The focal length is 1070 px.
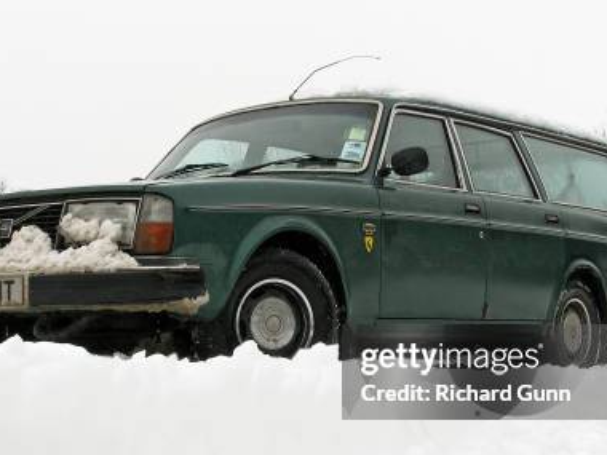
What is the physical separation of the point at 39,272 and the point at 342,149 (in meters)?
2.05

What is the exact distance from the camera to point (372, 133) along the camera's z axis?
6.11m

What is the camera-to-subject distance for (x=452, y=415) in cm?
486

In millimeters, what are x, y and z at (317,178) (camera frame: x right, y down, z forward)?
(72, -265, 5762)

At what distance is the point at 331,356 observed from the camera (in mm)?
4695

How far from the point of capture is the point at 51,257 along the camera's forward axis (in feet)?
15.6

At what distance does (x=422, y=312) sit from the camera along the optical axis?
238 inches

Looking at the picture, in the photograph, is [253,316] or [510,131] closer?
[253,316]

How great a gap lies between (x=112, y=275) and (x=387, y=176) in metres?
1.99

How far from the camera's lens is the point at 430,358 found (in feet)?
19.3

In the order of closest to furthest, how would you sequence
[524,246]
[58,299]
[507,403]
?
1. [58,299]
2. [507,403]
3. [524,246]

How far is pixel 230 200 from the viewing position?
5.04 meters

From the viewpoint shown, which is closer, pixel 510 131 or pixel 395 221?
pixel 395 221

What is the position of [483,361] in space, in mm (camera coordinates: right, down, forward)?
(1107, 828, 6660)

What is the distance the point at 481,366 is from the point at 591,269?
1.64 m

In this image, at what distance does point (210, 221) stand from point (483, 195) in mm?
2475

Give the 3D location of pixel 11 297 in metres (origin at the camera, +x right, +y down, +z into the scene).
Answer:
(-1.29, 0.31, 4.69)

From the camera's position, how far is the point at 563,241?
7.49 metres

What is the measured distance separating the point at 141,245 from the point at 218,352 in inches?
23.3

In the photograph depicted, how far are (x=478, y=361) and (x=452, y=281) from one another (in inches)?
24.5

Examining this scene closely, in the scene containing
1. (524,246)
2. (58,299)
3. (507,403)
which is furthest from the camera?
(524,246)

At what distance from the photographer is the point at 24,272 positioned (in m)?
4.71

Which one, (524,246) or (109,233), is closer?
(109,233)
